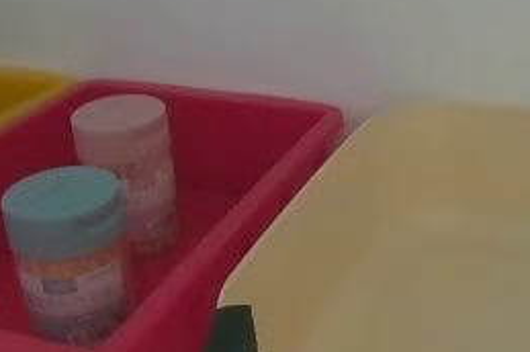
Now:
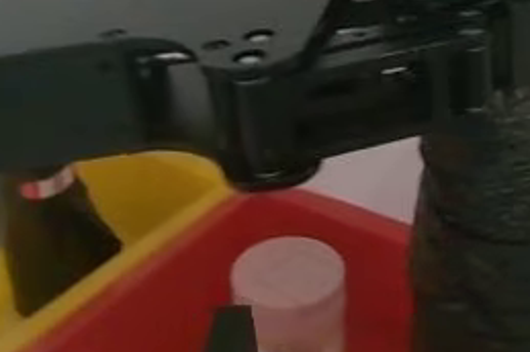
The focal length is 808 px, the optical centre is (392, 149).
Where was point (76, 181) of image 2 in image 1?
out of view
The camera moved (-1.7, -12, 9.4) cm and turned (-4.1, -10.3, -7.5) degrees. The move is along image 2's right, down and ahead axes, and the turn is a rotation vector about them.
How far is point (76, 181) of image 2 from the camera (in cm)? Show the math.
In image 1: out of view, so can't triangulate
Depth ~ 41.4 cm
